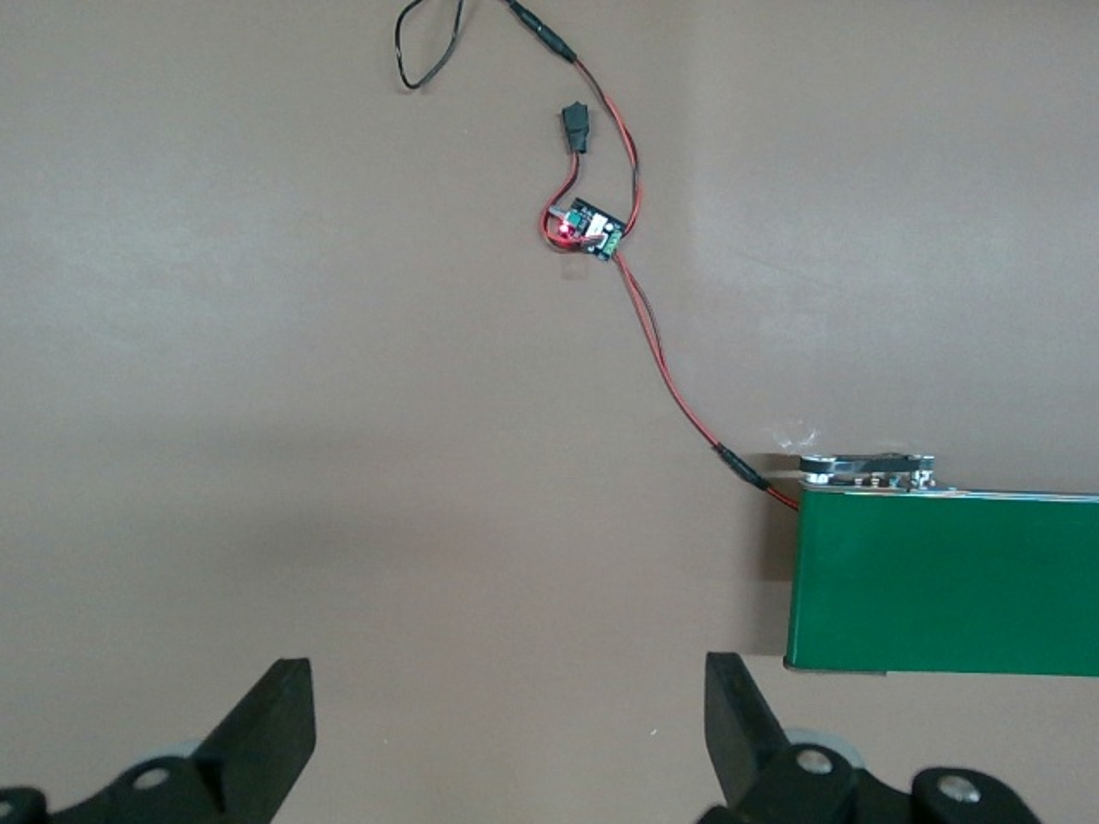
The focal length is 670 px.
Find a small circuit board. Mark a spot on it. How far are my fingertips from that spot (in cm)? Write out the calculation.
Where the fingertips would meet: at (513, 671), depth ≈ 16.4 cm
Small circuit board: at (581, 224), depth ≈ 55.5 cm
Forward = object depth - fingertip depth = 55.5 - 16.4 = 39.1 cm
Right of the fingertips ≈ 3.2 cm
Down from the fingertips ≈ -22.6 cm
Distance = √(forward² + right² + down²) = √(39.1² + 3.2² + (-22.6)²) = 45.3 cm
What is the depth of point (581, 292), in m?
0.57
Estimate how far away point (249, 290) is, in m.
0.57
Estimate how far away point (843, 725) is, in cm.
62.6
